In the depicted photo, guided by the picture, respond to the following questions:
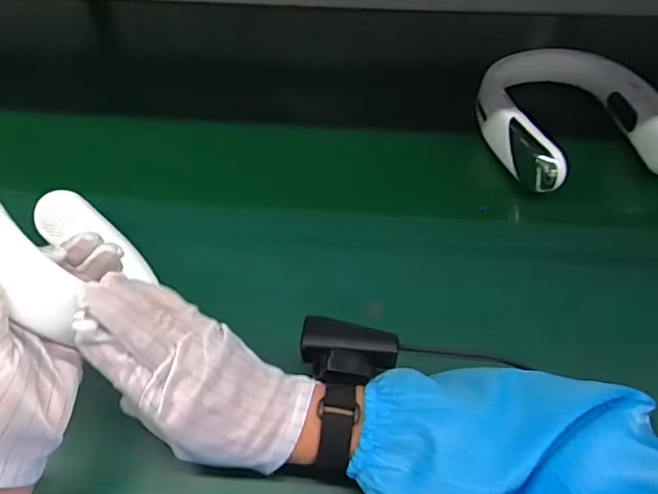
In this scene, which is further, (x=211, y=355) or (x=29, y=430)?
(x=211, y=355)

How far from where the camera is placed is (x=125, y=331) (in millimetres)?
306

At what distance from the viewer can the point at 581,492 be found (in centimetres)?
30.1

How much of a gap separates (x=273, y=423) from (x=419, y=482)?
97 mm

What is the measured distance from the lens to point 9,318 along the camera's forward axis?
0.291 meters

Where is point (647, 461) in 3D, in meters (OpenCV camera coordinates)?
(0.179, 0.121, 0.307)

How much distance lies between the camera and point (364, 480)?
34.0 cm

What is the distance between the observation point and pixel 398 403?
1.115 ft

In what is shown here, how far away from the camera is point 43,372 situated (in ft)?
1.005

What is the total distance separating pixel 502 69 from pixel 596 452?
443 millimetres

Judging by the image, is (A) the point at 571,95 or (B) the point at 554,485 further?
(A) the point at 571,95

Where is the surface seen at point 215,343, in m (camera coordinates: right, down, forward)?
(-0.077, 0.065, 0.346)

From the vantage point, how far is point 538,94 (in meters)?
0.675

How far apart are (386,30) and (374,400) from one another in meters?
0.983

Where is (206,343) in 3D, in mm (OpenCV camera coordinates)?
(-82, 65, 343)

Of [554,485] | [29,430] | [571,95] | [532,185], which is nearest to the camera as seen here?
[29,430]

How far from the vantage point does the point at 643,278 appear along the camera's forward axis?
24.02 inches

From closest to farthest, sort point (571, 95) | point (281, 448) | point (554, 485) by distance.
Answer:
point (554, 485) → point (281, 448) → point (571, 95)

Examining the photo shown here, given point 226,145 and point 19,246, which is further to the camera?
point 226,145

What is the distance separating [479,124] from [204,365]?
1.388 feet

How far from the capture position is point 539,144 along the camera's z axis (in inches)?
21.04

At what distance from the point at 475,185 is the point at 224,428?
409 millimetres

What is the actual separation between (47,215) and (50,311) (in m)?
0.204
